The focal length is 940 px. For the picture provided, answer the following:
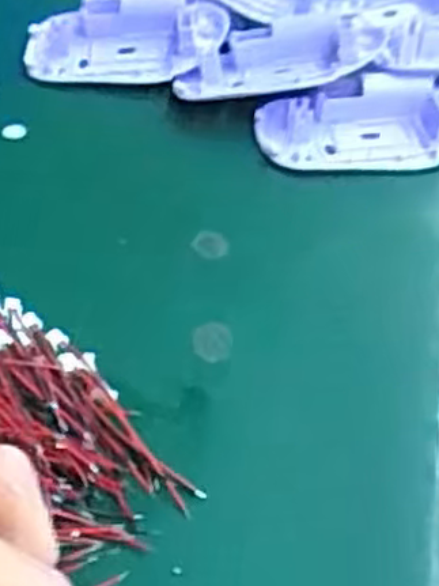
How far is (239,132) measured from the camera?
0.419 metres

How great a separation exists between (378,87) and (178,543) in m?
0.234

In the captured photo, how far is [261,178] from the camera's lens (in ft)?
1.296

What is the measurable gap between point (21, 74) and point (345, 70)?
0.494ft

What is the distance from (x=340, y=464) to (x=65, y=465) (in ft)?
0.281

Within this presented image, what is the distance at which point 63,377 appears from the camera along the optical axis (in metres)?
0.303

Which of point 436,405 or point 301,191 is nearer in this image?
point 436,405

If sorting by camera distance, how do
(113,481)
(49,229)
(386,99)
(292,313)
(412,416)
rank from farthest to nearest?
(386,99) > (49,229) > (292,313) > (412,416) > (113,481)

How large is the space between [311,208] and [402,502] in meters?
0.141

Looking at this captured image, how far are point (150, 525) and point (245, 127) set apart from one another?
0.690 ft

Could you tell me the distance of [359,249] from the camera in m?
0.368

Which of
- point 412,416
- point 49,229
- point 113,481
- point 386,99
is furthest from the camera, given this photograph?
point 386,99

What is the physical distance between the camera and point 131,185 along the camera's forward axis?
0.389 m

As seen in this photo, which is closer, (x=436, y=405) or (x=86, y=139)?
(x=436, y=405)

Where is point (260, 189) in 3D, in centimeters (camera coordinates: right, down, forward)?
(1.6, -4.2, 38.9)

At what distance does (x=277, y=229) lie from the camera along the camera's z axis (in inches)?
14.72

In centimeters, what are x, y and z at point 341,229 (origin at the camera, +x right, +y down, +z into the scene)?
(4.8, -2.5, 37.6)

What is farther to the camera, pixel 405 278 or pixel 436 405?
pixel 405 278

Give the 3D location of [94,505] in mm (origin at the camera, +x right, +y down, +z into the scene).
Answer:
(-37, 62, 273)

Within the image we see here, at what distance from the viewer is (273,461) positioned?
29.5cm

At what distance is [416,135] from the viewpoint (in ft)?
1.353

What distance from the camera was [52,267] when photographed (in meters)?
0.367

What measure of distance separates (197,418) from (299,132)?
156 mm
